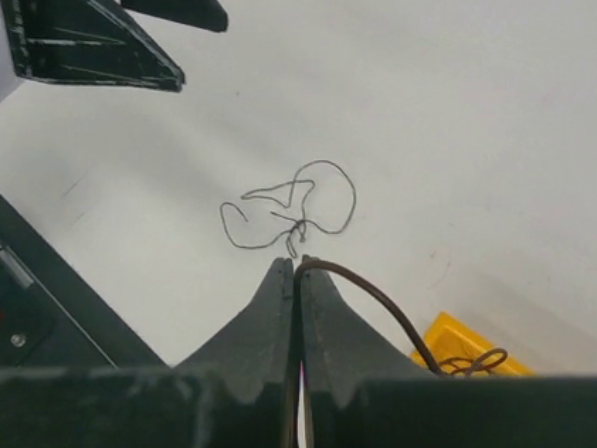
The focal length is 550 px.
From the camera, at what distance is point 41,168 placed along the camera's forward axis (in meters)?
0.67

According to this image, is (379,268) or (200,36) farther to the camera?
(200,36)

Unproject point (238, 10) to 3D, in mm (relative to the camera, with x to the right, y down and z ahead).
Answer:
(-78, -280, 713)

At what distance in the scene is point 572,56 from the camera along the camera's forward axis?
56.9 centimetres

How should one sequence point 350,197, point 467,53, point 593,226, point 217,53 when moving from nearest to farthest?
1. point 593,226
2. point 350,197
3. point 467,53
4. point 217,53

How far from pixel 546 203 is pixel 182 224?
0.36m

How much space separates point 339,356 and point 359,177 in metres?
0.49

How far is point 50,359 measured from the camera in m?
0.55

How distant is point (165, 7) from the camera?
0.36m

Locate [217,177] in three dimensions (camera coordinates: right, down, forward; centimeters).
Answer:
(-8.8, -5.1, 60.6)

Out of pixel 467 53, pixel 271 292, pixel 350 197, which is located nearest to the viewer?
pixel 271 292

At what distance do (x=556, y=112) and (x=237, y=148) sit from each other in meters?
0.34

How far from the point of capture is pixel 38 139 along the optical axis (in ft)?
2.29

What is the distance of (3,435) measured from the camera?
0.03 metres

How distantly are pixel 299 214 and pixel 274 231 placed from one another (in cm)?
3.1

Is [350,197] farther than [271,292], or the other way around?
[350,197]

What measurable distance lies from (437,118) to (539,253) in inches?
6.86

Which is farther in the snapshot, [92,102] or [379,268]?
[92,102]

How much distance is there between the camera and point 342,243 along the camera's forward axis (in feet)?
1.77

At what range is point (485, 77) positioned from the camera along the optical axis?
58.2 cm

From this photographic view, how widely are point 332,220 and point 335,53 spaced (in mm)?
218

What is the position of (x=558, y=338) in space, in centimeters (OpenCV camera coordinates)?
(21.5, 9.4, 45.8)

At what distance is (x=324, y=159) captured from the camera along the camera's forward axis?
23.00 inches
